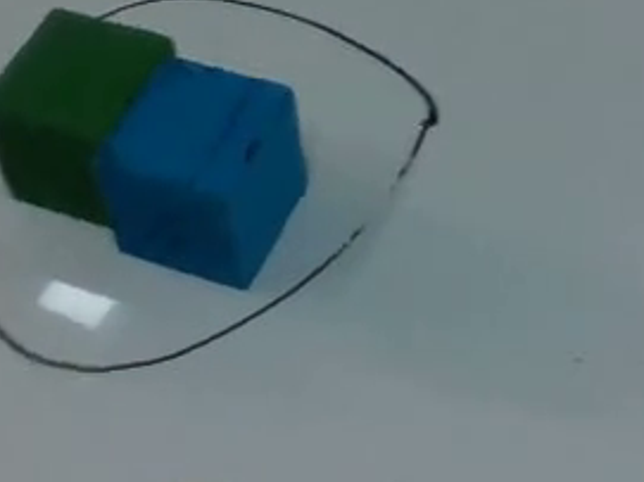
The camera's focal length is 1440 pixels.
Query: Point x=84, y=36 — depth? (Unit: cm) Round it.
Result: Roughly 49 centimetres from the viewpoint.
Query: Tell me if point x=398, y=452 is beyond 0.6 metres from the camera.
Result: no
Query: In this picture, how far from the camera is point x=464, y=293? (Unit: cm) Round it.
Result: I'd estimate 47 centimetres.
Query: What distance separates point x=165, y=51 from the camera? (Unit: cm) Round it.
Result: It's about 48 centimetres away.
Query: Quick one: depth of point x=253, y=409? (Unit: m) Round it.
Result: Depth: 0.45 metres.
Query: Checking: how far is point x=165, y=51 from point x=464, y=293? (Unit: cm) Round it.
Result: Around 13 centimetres.
